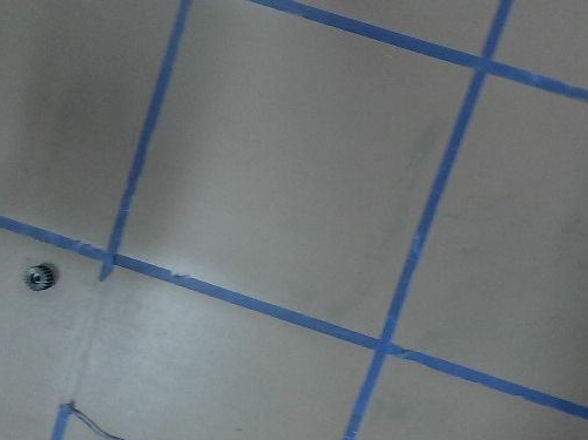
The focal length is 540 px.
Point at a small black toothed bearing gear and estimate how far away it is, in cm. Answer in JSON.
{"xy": [40, 278], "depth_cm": 46.8}
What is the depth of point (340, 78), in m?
0.437
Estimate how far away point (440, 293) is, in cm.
45.1
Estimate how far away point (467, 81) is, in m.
0.431
